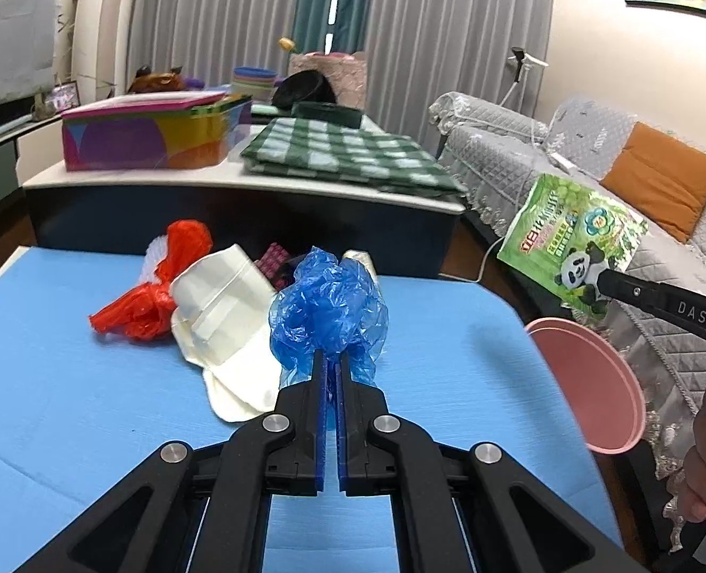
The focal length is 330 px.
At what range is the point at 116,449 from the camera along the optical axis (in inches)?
6.50

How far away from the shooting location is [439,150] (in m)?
1.69

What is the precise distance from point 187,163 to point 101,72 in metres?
1.76

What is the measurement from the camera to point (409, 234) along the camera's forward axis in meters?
0.37

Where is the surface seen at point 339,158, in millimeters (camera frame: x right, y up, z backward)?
(-14, 148, -360)

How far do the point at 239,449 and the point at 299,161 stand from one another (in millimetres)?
318

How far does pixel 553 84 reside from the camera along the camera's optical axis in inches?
64.70

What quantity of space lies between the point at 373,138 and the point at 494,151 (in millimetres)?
831

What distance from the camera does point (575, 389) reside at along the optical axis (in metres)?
0.46

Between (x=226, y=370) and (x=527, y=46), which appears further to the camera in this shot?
(x=527, y=46)

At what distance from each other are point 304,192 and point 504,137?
1557 millimetres

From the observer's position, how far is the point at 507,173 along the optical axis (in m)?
1.04

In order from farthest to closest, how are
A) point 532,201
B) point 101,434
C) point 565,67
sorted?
point 565,67 → point 532,201 → point 101,434

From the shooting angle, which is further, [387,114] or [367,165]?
[387,114]

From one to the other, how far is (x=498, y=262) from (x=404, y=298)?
930 mm

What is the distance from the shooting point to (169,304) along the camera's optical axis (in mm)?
234

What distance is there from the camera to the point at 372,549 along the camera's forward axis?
155 millimetres

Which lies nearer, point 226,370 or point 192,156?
point 226,370

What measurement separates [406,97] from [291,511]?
2.24 metres

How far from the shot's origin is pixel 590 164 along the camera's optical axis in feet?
4.12

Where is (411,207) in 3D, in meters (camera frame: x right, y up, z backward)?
(0.065, 0.086, -0.350)

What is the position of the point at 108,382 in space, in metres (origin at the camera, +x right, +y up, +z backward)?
(-0.199, -0.082, -0.205)

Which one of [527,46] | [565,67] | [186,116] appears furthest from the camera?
[527,46]
